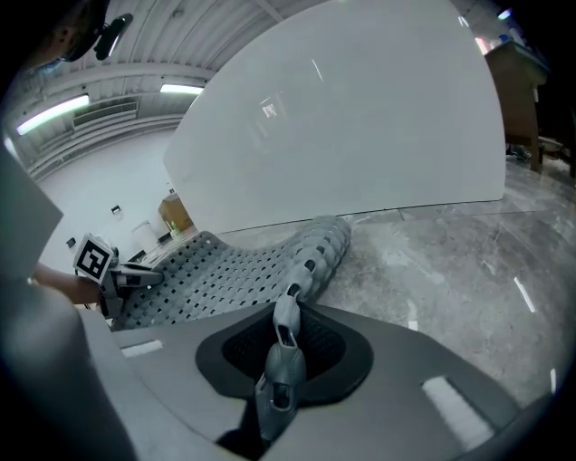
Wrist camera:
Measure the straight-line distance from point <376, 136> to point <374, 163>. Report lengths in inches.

2.3

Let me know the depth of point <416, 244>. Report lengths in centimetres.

16.9

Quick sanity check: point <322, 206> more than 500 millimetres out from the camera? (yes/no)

no

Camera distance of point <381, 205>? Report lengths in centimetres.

28.9

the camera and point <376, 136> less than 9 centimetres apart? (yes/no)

no

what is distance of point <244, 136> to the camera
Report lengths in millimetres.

344

